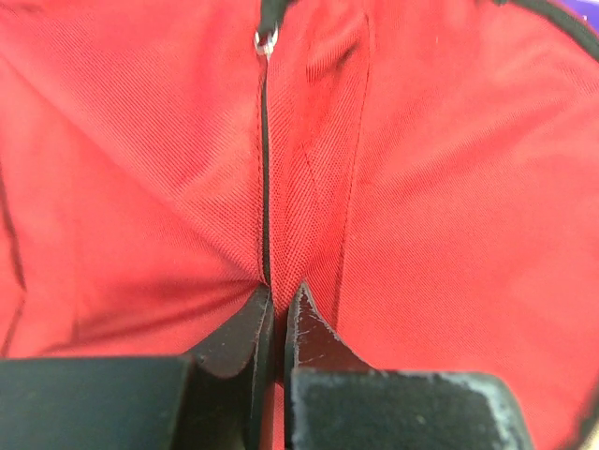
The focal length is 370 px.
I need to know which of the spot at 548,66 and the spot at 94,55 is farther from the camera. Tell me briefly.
The spot at 548,66 is the farther one.
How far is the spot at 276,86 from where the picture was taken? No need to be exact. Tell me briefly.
Maybe 0.14 metres.
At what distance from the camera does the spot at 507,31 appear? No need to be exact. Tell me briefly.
About 0.19 metres.
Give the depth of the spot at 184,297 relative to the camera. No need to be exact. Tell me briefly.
Around 0.14 metres.
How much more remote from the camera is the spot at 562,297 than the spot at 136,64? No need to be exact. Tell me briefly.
The spot at 562,297 sits 0.04 metres further back.
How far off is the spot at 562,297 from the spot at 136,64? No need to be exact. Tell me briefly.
About 0.22 metres apart.
